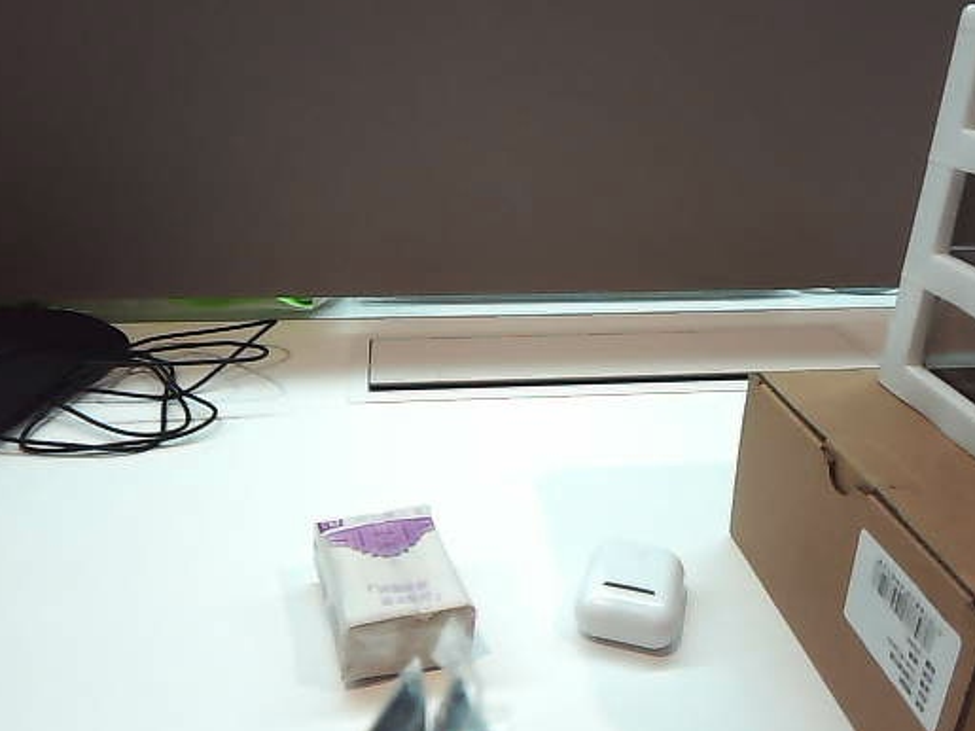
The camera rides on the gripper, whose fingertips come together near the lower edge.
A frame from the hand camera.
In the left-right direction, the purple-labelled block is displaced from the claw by 42 millimeters left.
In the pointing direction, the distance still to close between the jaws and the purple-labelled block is 187 millimeters.
